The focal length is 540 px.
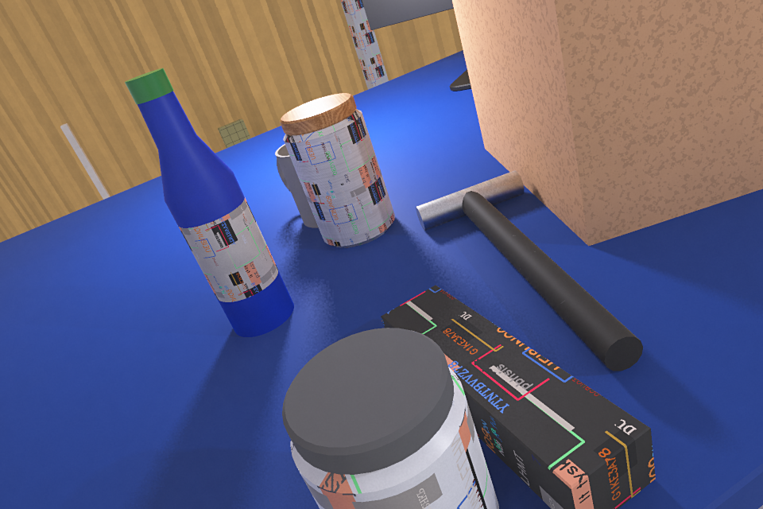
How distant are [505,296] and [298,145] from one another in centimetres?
24.9

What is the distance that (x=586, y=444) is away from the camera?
251 millimetres

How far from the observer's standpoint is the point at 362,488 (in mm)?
209

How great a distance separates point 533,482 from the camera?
0.272m

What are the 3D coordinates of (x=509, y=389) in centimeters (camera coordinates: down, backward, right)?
(7.3, -29.4, 6.9)

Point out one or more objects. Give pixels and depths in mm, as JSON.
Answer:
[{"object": "jar", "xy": [385, 427], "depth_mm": 206}, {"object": "box", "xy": [535, 409], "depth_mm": 277}]

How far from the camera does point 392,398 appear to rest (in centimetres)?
21.8

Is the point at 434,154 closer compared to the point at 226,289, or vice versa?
the point at 226,289

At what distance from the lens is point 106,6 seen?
10.164 feet

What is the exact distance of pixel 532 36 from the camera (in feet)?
1.391

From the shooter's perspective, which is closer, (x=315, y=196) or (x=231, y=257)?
(x=231, y=257)

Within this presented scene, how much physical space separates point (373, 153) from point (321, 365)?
35.1 centimetres

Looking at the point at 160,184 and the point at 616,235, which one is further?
the point at 160,184

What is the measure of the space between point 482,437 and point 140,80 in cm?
34.0

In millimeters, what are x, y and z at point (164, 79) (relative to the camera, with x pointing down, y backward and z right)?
(-131, -408, -162)

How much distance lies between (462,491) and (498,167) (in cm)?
48.4

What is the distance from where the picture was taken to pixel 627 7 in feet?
1.223

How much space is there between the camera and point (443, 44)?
2.969 metres
